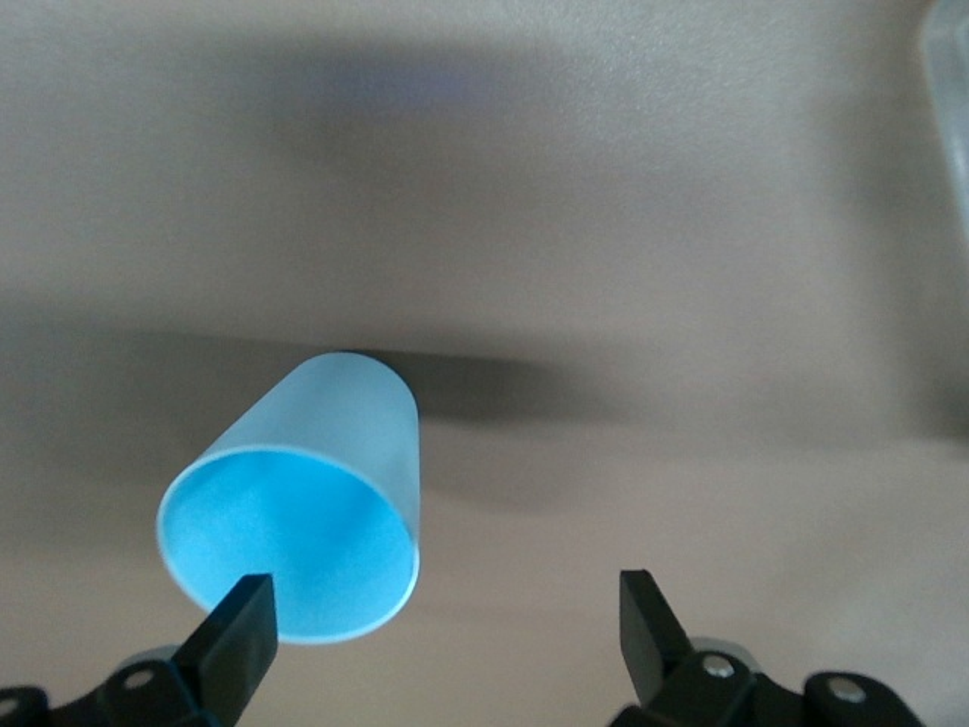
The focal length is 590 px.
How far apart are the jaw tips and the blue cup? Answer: I'd put it at 8.4cm.
